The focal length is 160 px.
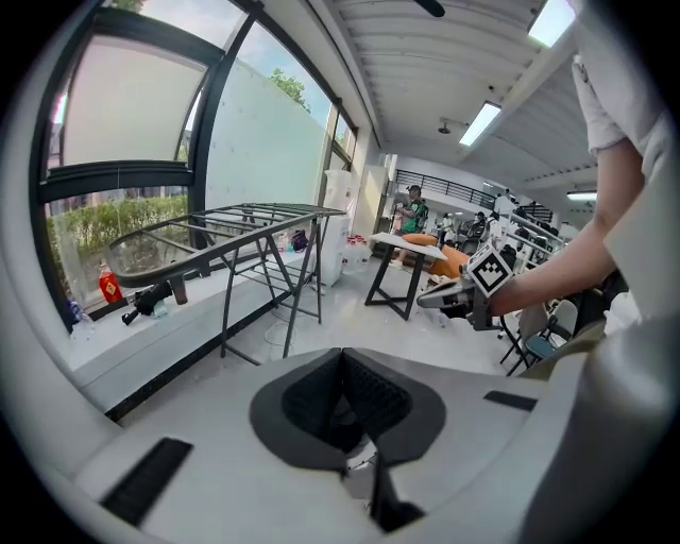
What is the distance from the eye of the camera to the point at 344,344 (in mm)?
1164

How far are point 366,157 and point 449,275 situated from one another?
99.57 inches

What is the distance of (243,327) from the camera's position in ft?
3.59

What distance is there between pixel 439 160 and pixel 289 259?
12.869 ft

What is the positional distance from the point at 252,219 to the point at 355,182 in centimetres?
253.4

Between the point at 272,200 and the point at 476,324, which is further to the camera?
the point at 272,200

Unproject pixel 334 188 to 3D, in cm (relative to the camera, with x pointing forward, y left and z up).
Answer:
(158.2, 5.4, 88.3)

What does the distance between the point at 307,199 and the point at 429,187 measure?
6.63 m

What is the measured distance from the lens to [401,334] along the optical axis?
1.36 metres

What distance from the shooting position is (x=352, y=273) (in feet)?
8.02

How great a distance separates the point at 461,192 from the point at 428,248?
272.04 inches

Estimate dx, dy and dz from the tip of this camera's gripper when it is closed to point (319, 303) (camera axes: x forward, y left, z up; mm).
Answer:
(1045, 154, -173)

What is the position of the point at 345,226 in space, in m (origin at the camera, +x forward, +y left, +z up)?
(1.794, -0.074, 0.520)

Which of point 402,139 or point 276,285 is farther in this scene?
point 402,139

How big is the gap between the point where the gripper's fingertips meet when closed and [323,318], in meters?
1.35

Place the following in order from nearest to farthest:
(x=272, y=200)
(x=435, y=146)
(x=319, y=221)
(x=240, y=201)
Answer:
(x=319, y=221), (x=240, y=201), (x=272, y=200), (x=435, y=146)

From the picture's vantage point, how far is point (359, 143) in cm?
253.2

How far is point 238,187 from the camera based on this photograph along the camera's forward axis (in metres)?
1.07

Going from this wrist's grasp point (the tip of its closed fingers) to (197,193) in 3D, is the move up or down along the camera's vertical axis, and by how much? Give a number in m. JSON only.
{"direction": "up", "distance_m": 0.524}

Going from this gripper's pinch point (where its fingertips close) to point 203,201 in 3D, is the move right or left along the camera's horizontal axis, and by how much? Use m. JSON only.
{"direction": "left", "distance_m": 0.851}

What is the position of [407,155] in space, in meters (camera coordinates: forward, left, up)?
(3.166, -1.616, 2.775)

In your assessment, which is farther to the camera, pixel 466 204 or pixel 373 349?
pixel 466 204

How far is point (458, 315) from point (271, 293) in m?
1.27

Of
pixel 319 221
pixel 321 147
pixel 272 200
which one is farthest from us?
pixel 321 147

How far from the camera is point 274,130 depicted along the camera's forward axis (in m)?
1.11

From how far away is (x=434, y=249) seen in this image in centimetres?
151.1

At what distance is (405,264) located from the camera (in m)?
3.38
